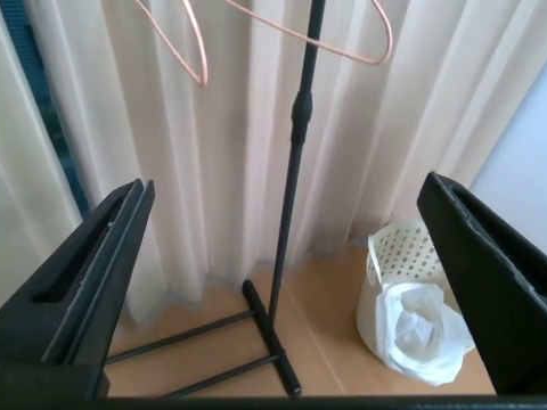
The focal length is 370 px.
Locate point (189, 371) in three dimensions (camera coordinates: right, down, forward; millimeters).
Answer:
(-251, 500, 1104)

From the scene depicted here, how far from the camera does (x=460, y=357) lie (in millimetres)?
861

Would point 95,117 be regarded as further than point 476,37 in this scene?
No

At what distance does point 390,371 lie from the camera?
116.4 cm

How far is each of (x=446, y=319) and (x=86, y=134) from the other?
2.954 feet

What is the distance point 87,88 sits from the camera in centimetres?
65.7

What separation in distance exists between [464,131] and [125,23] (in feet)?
3.607

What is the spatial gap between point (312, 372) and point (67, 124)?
3.127 ft

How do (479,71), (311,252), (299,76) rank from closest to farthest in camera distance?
1. (299,76)
2. (479,71)
3. (311,252)

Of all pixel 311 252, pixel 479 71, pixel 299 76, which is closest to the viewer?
pixel 299 76

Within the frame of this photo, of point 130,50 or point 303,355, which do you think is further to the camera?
point 303,355

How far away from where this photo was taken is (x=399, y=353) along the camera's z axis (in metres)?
0.888

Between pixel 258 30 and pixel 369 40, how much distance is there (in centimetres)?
31.1

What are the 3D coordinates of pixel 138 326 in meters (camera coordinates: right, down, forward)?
(-0.440, 0.395, 1.192)

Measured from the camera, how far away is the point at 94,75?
661 mm

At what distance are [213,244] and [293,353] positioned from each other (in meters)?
0.429

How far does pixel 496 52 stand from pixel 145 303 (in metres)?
1.266

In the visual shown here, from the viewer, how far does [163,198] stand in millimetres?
925

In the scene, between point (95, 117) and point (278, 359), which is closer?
point (95, 117)

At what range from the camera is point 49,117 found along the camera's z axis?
0.676 m

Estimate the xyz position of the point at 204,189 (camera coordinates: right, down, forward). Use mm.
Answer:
(-194, -44, 1043)

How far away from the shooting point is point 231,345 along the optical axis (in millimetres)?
1179

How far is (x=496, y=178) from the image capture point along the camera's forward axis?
1.432 meters
